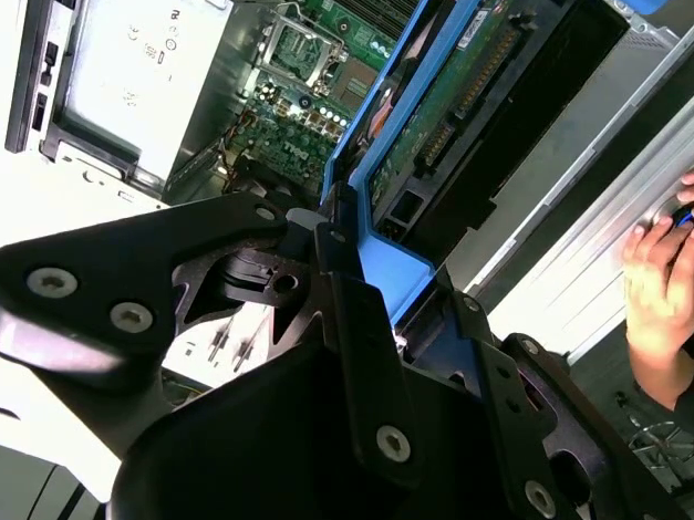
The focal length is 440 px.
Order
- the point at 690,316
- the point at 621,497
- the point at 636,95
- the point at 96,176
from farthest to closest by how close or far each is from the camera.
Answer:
the point at 690,316, the point at 96,176, the point at 636,95, the point at 621,497

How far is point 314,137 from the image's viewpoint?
1.417 ft

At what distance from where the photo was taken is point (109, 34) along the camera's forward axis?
265 mm

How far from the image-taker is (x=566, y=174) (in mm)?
287

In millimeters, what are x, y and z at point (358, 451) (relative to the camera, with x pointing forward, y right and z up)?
(61, 2, -27)

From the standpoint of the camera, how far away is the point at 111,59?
272mm

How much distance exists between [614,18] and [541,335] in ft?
1.697

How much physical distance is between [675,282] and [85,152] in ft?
1.773

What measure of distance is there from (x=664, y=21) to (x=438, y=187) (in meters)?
0.254

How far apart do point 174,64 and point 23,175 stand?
0.141 metres

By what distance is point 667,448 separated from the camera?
164.2 centimetres

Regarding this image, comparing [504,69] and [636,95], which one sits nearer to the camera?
[504,69]

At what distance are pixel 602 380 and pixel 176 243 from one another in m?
1.923

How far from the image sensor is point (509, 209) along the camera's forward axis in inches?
13.87

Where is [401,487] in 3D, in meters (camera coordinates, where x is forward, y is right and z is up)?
(0.060, 0.007, -0.031)

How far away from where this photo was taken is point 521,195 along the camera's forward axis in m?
0.346

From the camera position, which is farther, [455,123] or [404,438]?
[455,123]

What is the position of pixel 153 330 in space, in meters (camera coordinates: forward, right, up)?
(0.067, -0.030, -0.011)

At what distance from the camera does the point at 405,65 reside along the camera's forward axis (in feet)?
0.623

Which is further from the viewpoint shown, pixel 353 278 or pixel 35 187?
pixel 35 187

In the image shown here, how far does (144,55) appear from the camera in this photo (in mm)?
271

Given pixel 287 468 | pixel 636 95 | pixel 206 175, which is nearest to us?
pixel 287 468

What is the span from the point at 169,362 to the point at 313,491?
622mm
